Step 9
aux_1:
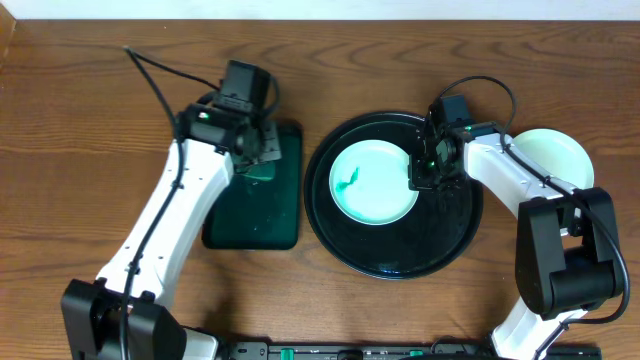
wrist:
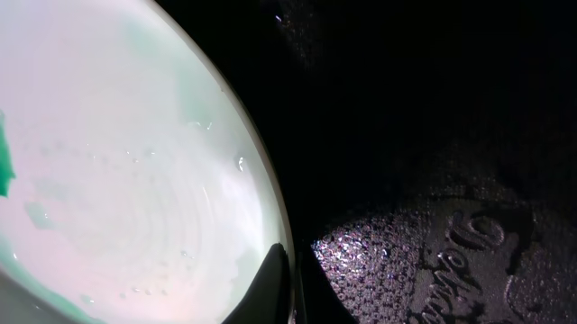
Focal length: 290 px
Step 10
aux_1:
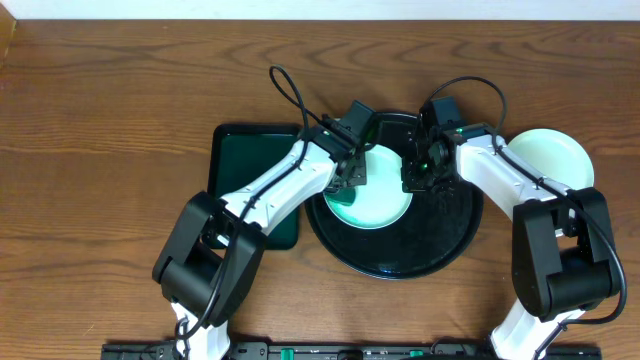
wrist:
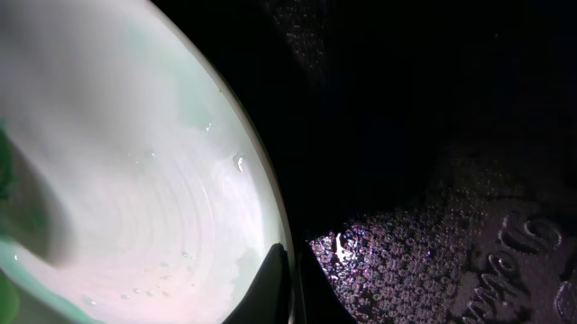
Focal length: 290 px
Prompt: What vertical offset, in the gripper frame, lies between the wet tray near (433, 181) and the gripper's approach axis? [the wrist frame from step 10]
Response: 3.2 centimetres up.

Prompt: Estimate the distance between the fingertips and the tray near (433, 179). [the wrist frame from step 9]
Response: 5.3 centimetres.

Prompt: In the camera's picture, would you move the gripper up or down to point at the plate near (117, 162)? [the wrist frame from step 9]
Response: Up.

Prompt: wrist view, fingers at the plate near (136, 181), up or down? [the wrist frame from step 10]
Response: Up.

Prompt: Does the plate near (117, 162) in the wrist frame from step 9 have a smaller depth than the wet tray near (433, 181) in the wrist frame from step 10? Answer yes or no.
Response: No.

